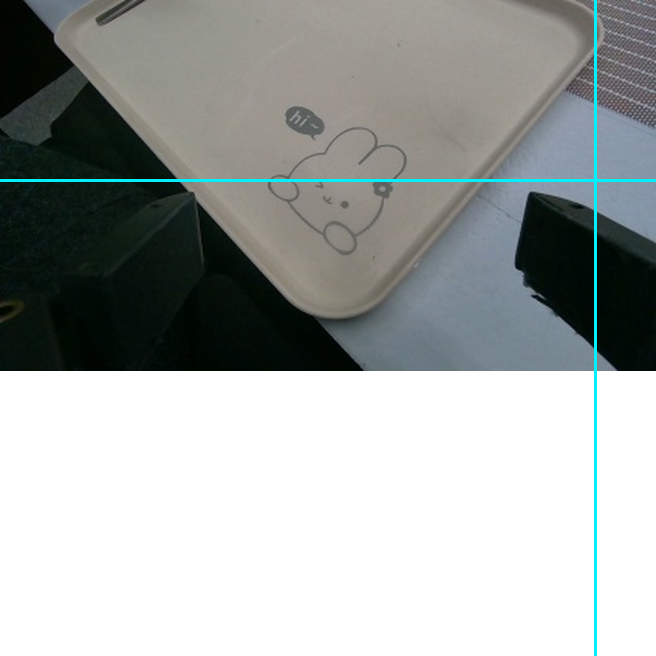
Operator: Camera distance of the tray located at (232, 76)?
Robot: About 0.26 m.
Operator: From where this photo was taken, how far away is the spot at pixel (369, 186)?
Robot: About 0.20 m.
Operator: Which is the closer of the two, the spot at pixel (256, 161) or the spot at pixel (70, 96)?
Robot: The spot at pixel (256, 161).
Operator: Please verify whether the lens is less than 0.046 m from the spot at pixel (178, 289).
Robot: No.
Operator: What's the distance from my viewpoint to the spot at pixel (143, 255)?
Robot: About 0.07 m.
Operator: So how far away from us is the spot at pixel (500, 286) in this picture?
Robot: About 0.16 m.
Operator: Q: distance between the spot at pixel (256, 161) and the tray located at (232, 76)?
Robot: About 0.08 m.
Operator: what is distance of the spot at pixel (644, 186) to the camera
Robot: About 0.18 m.
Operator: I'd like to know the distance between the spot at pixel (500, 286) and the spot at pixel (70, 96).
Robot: About 1.44 m.
